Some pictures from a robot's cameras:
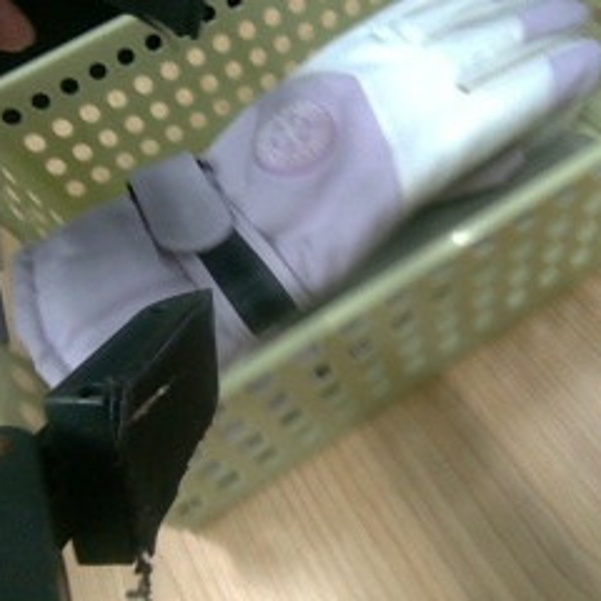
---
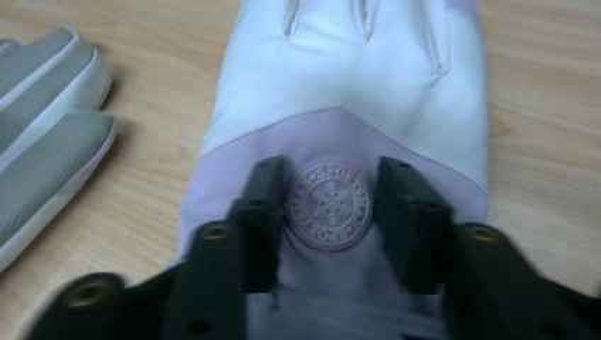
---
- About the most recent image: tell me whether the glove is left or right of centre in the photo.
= left
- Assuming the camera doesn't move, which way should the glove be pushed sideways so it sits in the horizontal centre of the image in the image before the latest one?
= left
